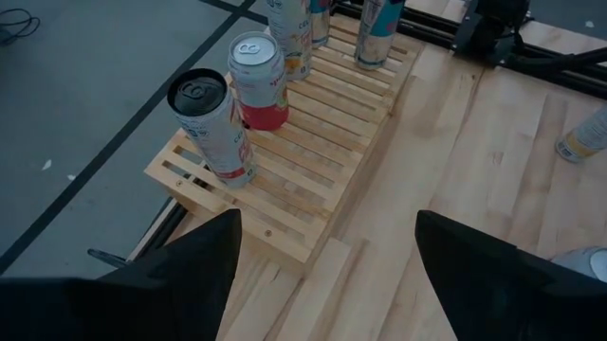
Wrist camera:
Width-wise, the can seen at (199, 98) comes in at 5 centimetres.
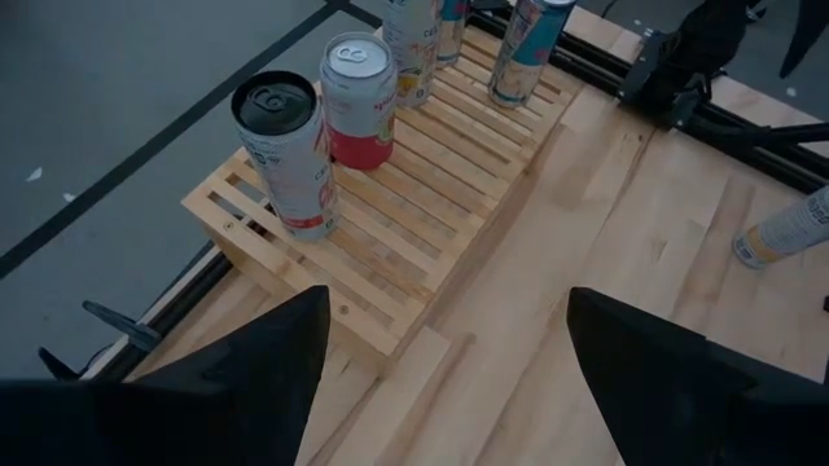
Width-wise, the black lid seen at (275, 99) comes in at 5 centimetres.
